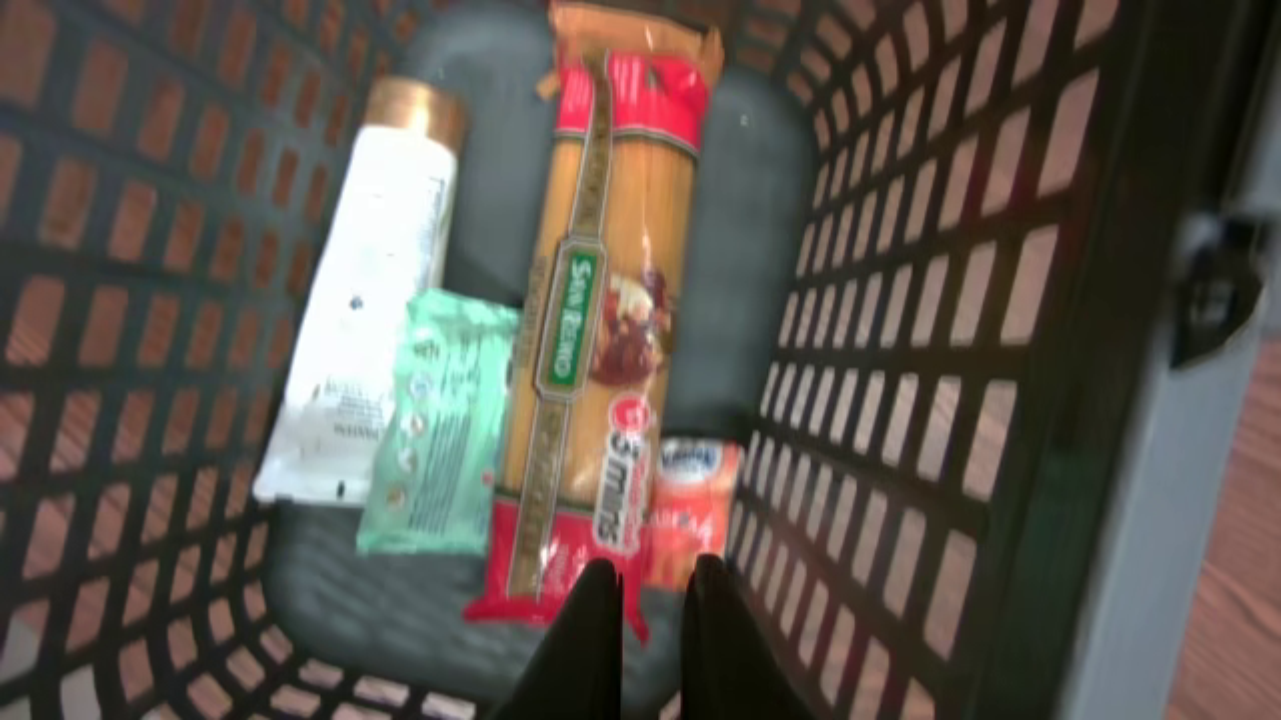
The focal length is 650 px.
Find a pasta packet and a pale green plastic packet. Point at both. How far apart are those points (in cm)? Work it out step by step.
Pasta packet: at (637, 67), depth ≈ 30.7 cm
Pale green plastic packet: at (437, 457), depth ≈ 31.6 cm
Gap across the image ≈ 21.0 cm
Depth gap = 31.6 - 30.7 = 0.9 cm
Total distance = √(gap across the image² + depth gap²) = √(21.0² + 0.9²) = 21.0 cm
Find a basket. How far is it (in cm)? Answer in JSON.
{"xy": [967, 151], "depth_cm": 19.0}
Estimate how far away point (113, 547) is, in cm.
24.0
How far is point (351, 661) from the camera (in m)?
0.34
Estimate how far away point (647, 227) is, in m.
0.31
